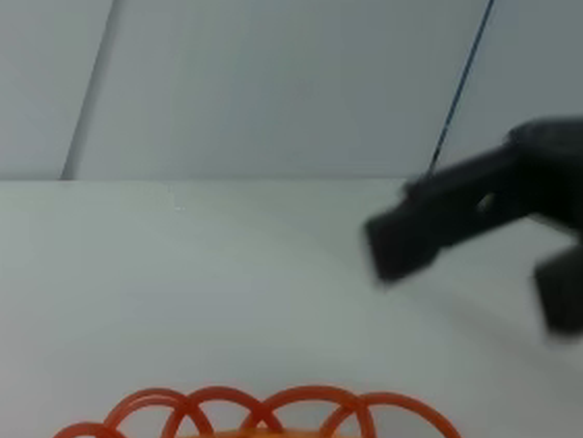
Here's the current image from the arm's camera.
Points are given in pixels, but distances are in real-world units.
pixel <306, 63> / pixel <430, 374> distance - 26 centimeters.
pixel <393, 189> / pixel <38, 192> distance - 32 centimeters.
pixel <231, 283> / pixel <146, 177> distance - 13 centimeters.
